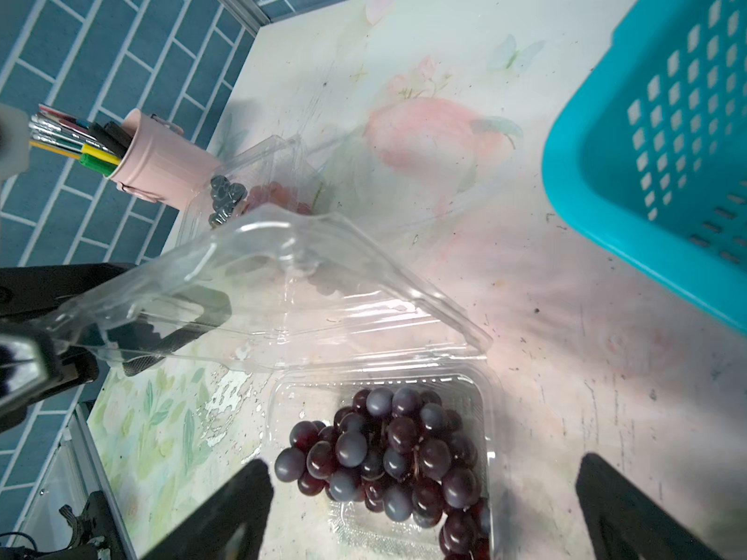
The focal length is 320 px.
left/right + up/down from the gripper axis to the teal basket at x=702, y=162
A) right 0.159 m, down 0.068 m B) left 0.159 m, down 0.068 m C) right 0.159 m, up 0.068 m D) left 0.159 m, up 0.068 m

C)

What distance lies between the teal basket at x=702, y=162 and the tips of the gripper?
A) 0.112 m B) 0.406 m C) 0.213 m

C)

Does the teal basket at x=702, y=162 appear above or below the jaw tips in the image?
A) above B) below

A)

